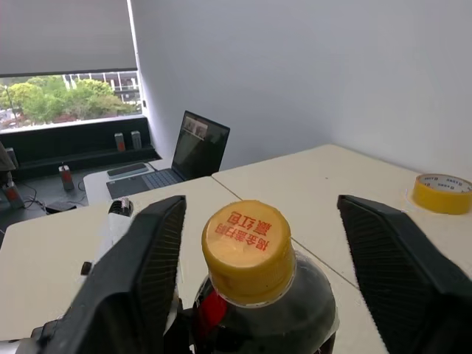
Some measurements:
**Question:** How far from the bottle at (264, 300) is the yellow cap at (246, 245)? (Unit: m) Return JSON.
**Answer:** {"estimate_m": 0.019}

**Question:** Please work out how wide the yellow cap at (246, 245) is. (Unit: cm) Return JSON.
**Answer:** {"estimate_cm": 2.4}

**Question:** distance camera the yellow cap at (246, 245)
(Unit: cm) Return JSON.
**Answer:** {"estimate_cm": 8.1}

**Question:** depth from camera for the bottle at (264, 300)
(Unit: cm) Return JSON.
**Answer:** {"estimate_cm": 8.5}

